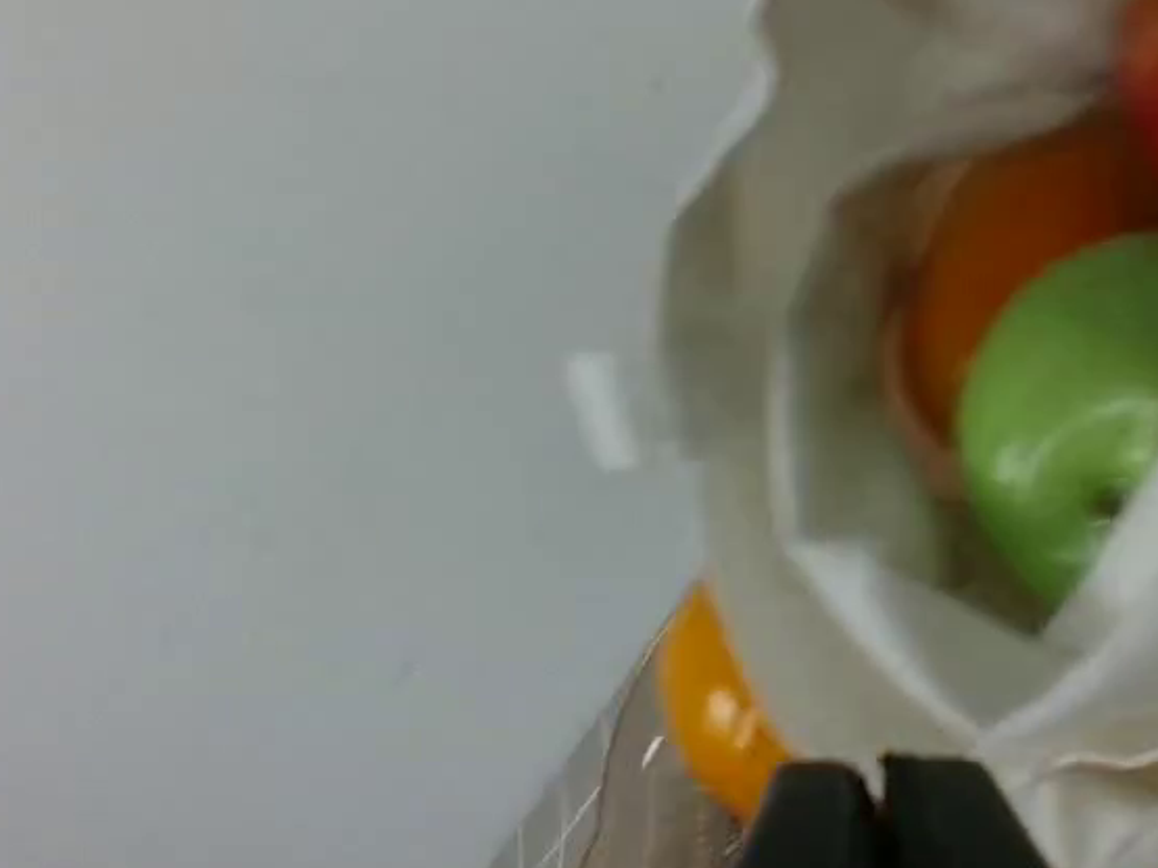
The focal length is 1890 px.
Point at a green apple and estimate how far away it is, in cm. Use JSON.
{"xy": [1142, 322], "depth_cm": 29.5}
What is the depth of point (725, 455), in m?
0.331
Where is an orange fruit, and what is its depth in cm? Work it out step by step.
Pixel: (1069, 186)
Edge pixels: (891, 369), (1132, 134)
Size in the image = √((1132 - 891)² + (369 - 134)²) = 337 px
True size ≈ 6.3 cm
Distance = focal length × true size / size in the image = 1890 × 6.3 / 337 = 35.3 cm
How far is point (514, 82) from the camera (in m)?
0.607
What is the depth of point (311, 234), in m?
0.643
